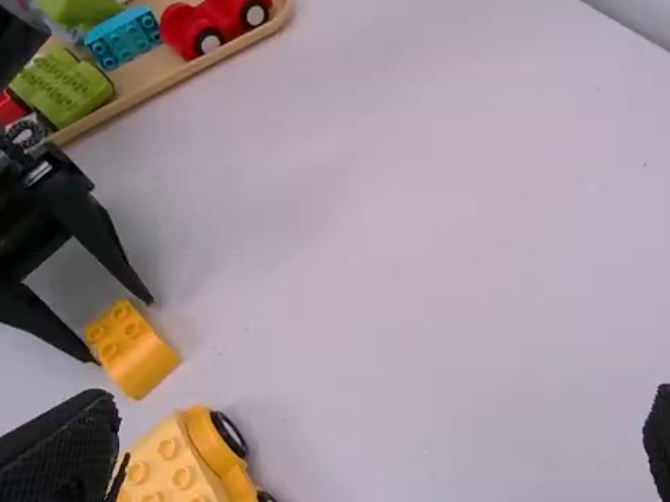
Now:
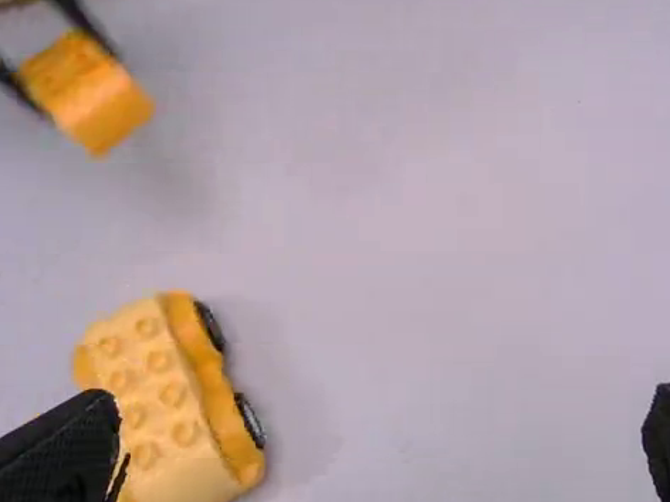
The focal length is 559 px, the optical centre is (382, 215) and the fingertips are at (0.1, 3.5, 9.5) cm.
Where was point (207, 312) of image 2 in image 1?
[226, 420]
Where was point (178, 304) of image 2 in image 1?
[195, 418]
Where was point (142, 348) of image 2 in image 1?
[167, 468]
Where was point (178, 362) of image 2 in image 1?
[201, 475]
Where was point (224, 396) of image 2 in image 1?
[250, 499]
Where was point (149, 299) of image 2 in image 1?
[168, 419]
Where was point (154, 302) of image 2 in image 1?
[173, 421]
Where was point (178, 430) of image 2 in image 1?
out of view
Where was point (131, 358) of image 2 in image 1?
[158, 480]
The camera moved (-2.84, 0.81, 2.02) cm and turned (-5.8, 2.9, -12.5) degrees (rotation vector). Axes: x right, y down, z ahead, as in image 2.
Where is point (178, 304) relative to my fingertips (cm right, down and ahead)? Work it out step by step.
In image 1: (195, 418)
Lens distortion: small
Without the rotation = (195, 418) rotated by (5.8, -2.9, 12.5) degrees = (135, 312)
Shift in x = 135 - 178 = -43 px
Pixels from centre = 135 - 382 = -247 px
Depth = (focal length * move right - pixels from centre * move ahead) / shift = (559 * (-2.84) - (-247) * 2.02) / (-43) = (-1587.56 - (-498.94)) / (-43) = -1088.62 / (-43) = 25.3 cm
Right of the camera = (x - centre x) * depth / focal length = (178 - 382) * 25.3 / 559 = -9.2 cm
Down from the camera = (y - centre y) * depth / focal length = (304 - 215) * 25.3 / 559 = 4.0 cm
From the fingertips = (right, down, depth) - fingertips = (-9.2, 4.0, 25.3) - (0.1, 3.5, 9.5) = (-9.3, 0.5, 15.8) cm
Between the fingers? no
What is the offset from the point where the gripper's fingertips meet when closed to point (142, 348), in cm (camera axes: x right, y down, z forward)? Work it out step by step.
In image 1: (167, 468)
Lens distortion: small
Without the rotation = (167, 468) rotated by (5.8, -2.9, 12.5) degrees = (99, 354)
Shift in x = 99 - 142 = -43 px
Pixels from centre = 99 - 382 = -283 px
Depth = (focal length * move right - pixels from centre * move ahead) / shift = (559 * (-2.84) - (-283) * 2.02) / (-43) = (-1587.56 - (-571.66)) / (-43) = -1015.9 / (-43) = 23.6 cm
Right of the camera = (x - centre x) * depth / focal length = (142 - 382) * 23.6 / 559 = -10.1 cm
Down from the camera = (y - centre y) * depth / focal length = (348 - 215) * 23.6 / 559 = 5.6 cm
From the fingertips = (right, down, depth) - fingertips = (-10.1, 5.6, 23.6) - (0.1, 3.5, 9.5) = (-10.2, 2.1, 14.1) cm
Between the fingers? no
